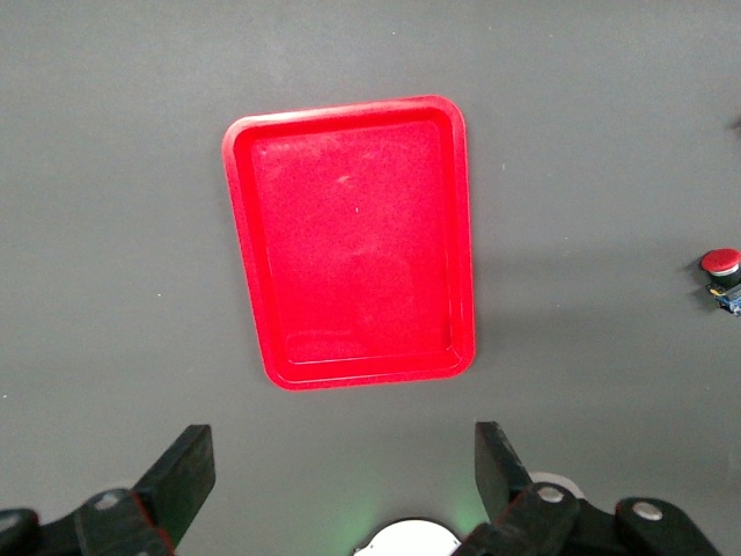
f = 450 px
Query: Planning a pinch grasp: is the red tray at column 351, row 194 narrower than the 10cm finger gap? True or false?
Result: False
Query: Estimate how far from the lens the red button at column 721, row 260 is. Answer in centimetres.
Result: The red button at column 721, row 260 sits about 52.4cm away.
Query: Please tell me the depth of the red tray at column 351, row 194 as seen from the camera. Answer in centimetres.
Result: It's roughly 52.8cm from the lens.
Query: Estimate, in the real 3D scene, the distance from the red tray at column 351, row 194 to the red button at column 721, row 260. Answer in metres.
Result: I get 0.443m.
